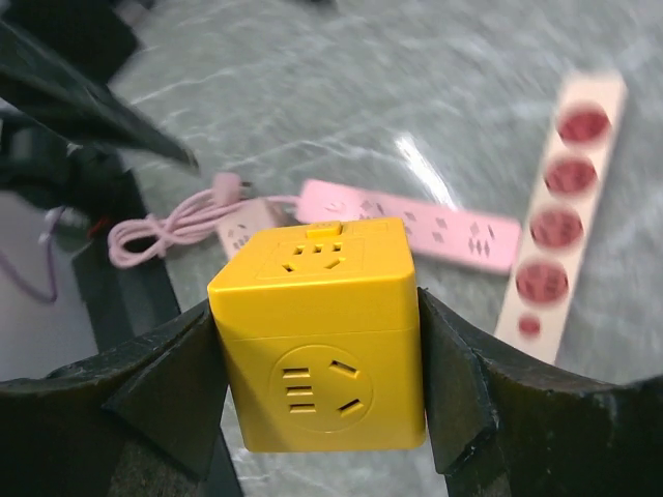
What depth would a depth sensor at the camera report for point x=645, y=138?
341 mm
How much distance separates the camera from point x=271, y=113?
480 mm
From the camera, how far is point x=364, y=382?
117 mm
